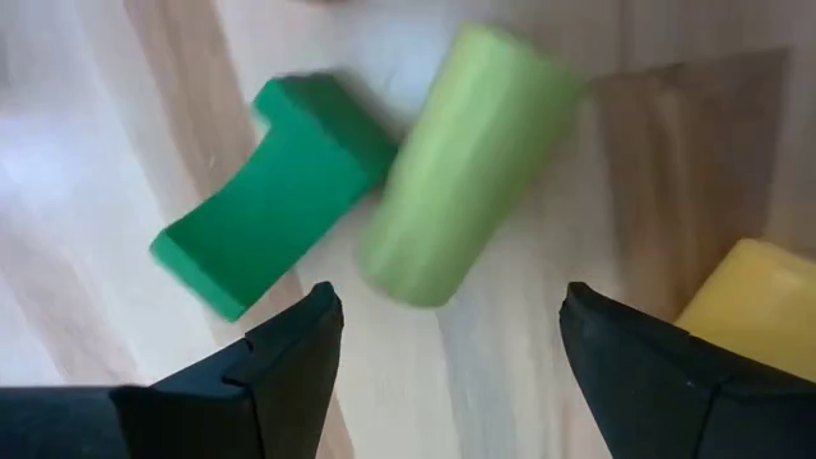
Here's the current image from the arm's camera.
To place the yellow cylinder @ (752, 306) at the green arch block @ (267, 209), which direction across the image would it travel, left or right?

left

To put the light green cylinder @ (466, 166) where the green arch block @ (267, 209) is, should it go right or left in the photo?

left

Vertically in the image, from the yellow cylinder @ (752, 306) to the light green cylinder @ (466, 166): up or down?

up

